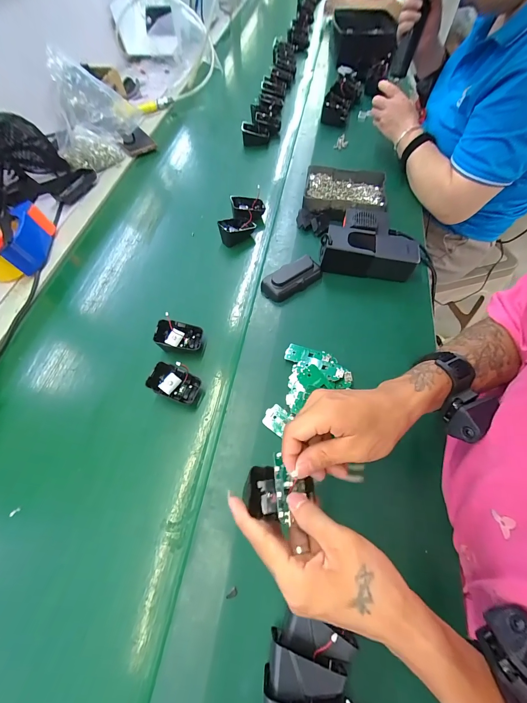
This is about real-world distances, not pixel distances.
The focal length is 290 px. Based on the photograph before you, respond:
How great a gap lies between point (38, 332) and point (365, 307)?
570mm

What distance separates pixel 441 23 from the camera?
0.628 m

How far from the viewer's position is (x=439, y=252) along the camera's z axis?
727 millimetres

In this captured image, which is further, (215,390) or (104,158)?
(104,158)

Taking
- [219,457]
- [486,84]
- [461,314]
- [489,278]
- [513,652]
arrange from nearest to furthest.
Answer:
[513,652] → [219,457] → [486,84] → [489,278] → [461,314]

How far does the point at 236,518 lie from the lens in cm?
24.5

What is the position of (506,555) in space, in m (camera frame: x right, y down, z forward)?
(0.204, 0.171, 0.247)

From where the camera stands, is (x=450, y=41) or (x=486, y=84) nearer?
(x=486, y=84)

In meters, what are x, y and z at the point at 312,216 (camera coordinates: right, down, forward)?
(0.094, -0.260, 0.567)

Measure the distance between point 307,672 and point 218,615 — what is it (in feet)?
0.327

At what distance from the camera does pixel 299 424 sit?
25.3cm

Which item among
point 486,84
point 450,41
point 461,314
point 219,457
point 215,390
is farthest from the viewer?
point 461,314

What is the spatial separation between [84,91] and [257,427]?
32.06 inches

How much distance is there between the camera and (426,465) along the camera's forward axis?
0.374 meters

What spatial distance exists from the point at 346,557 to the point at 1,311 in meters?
0.662

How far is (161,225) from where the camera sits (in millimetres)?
607

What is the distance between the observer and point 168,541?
34.4 centimetres

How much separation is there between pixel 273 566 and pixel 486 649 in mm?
177

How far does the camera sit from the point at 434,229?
2.321ft

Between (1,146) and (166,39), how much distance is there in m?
0.785

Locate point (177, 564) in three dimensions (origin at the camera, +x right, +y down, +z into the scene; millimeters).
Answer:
(-97, 241, 333)

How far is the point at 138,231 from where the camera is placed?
2.043ft

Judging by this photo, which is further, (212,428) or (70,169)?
(70,169)
